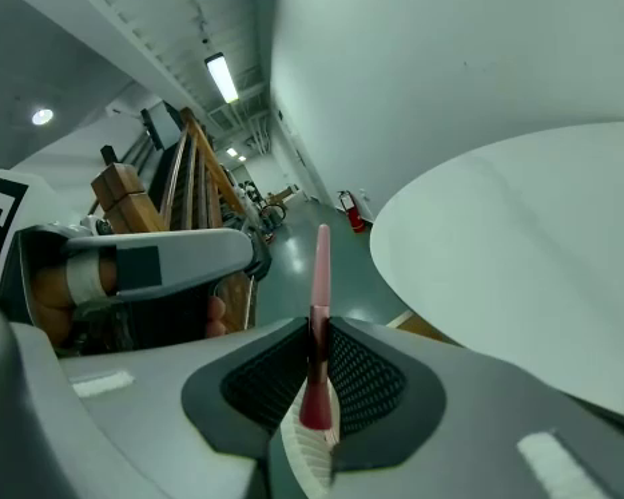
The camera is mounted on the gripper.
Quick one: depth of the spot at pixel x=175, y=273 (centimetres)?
9.5 centimetres

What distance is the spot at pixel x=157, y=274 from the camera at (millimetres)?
89 millimetres

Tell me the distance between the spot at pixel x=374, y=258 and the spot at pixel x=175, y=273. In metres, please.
0.199 metres

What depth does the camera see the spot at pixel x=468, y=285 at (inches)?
5.4 inches

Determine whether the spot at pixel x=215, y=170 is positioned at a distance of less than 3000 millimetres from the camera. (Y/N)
Y

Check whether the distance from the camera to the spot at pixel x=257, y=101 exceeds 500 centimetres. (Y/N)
N

